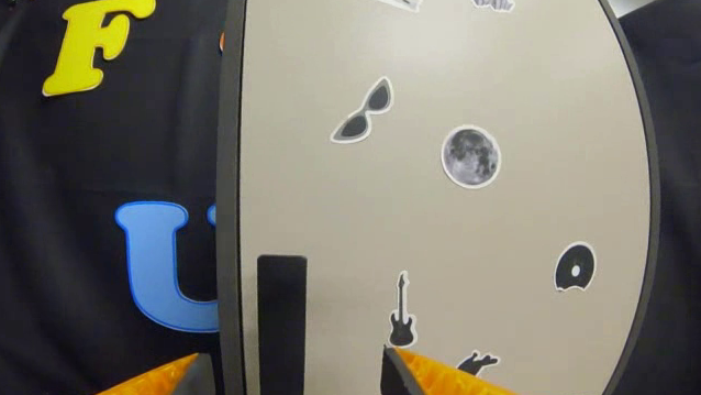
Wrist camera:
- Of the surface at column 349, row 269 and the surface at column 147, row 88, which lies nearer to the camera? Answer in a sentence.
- Looking at the surface at column 349, row 269 and the surface at column 147, row 88, the camera sits closer to the surface at column 349, row 269.
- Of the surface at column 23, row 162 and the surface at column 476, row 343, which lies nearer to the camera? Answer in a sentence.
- Looking at the surface at column 23, row 162 and the surface at column 476, row 343, the camera sits closer to the surface at column 476, row 343.
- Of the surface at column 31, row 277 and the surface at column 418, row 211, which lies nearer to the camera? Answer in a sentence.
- Looking at the surface at column 31, row 277 and the surface at column 418, row 211, the camera sits closer to the surface at column 418, row 211.
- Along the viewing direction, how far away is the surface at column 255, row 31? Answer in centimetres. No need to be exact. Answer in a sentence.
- Looking through the camera, the surface at column 255, row 31 is about 24 cm away.
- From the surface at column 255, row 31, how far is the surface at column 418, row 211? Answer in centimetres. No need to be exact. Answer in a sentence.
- Measured in 3D, the distance from the surface at column 255, row 31 to the surface at column 418, row 211 is 19 cm.
